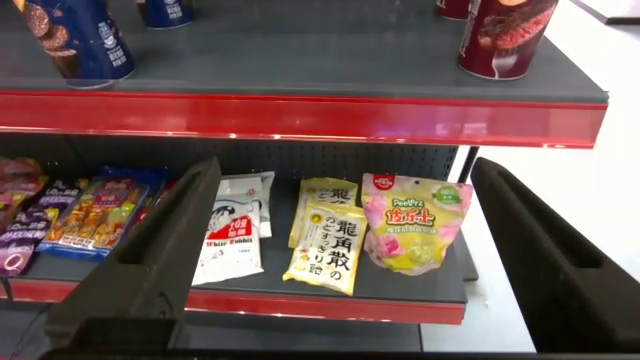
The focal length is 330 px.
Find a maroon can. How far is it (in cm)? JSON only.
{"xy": [505, 35], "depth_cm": 28.3}
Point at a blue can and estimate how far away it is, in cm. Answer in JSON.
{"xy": [80, 40], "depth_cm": 27.5}
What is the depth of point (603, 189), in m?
1.451
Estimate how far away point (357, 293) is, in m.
0.607
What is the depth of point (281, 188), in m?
0.783
